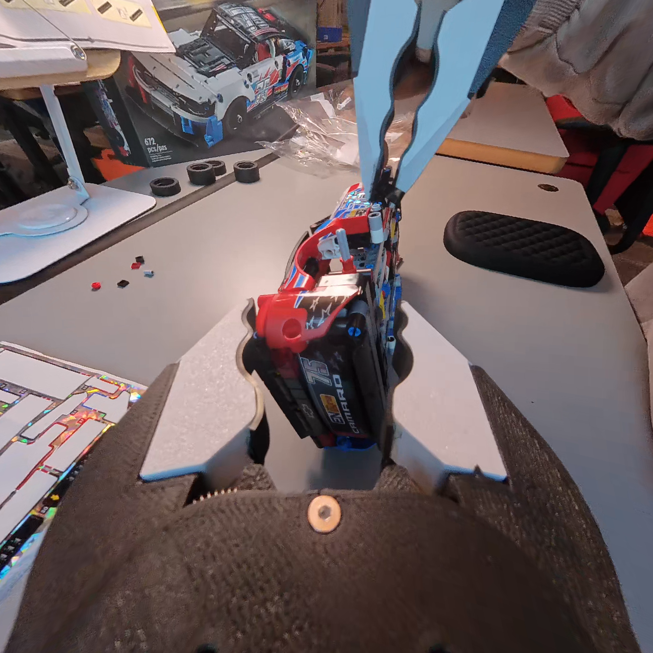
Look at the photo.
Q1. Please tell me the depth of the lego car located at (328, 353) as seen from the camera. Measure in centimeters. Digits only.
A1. 10.9

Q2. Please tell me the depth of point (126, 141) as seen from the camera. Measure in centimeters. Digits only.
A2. 48.4

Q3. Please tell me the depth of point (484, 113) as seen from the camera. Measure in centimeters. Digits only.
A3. 80.1

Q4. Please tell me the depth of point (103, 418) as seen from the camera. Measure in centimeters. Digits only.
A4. 19.3

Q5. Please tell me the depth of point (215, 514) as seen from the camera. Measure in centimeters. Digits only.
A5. 5.0

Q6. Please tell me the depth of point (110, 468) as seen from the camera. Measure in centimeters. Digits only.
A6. 6.1

